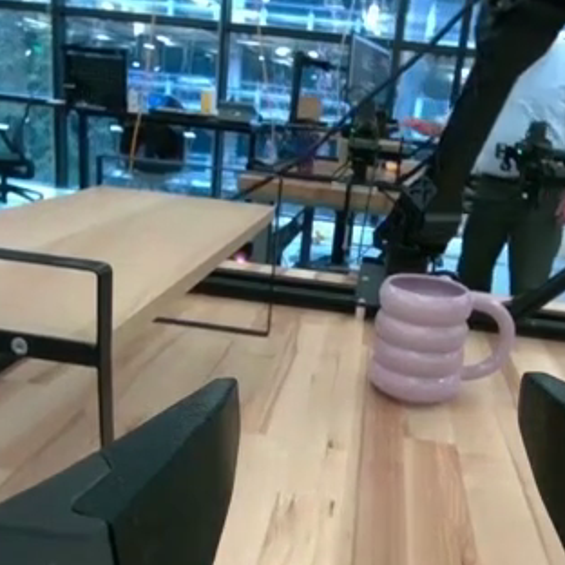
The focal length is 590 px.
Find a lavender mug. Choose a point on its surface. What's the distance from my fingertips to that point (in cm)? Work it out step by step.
Where the fingertips would meet: at (377, 402), depth ~ 11.0 cm
Lavender mug: at (419, 372), depth ~ 53.4 cm
Ahead = object depth - fingertip depth = 53.4 - 11.0 = 42.4 cm
Right of the fingertips ~ 7.7 cm
Down from the fingertips ~ 4.7 cm
Total distance = sqrt(ahead**2 + right**2 + down**2) = sqrt(42.4**2 + 7.7**2 + 4.7**2) = 43.3 cm
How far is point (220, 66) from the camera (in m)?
3.979
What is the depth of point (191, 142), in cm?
352.4
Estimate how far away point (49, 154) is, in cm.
415.1
